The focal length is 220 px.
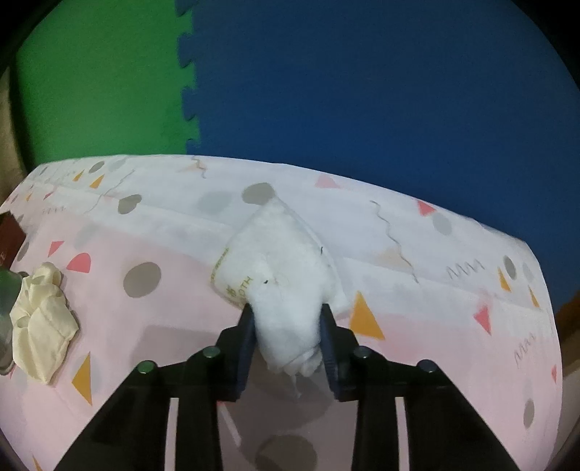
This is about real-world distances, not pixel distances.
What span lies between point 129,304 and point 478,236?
348 millimetres

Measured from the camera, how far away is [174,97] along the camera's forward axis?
0.670 feet

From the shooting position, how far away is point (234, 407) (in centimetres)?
9.3

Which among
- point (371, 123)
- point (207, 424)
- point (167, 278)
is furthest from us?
point (371, 123)

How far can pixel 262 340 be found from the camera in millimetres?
105

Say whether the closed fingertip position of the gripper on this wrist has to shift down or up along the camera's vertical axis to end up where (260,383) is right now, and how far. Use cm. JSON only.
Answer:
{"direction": "down", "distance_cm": 3.4}

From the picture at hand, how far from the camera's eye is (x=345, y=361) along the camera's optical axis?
0.072 m

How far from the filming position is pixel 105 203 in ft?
0.609

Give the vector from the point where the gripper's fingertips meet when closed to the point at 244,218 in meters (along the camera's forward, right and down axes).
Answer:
(0.047, -0.035, -0.062)

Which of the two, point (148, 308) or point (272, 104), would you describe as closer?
point (148, 308)

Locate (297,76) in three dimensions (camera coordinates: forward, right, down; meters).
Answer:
(0.167, 0.010, -0.167)

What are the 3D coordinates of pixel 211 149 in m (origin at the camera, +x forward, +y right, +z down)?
(0.249, -0.094, -0.125)

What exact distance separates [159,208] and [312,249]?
0.150m

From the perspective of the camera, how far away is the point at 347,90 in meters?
0.166

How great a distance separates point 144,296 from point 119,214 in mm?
109

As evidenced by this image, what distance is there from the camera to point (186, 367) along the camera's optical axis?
2.57 inches

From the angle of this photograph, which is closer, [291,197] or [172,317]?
[172,317]

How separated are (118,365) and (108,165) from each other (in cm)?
30.0

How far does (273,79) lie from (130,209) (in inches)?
7.54

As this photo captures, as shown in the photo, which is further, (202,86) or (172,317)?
(202,86)

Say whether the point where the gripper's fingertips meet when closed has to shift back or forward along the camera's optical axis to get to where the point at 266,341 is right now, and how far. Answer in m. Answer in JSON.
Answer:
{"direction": "back", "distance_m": 0.025}

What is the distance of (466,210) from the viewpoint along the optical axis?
0.209m

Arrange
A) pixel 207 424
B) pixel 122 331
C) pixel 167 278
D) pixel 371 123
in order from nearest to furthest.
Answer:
pixel 207 424, pixel 122 331, pixel 167 278, pixel 371 123

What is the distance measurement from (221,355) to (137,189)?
8.50 inches

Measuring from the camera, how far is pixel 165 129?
238 millimetres

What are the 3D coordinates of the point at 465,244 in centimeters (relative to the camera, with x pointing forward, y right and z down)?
(18.2, 19.1, -0.6)

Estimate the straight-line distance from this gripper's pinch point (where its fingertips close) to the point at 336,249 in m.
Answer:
0.063
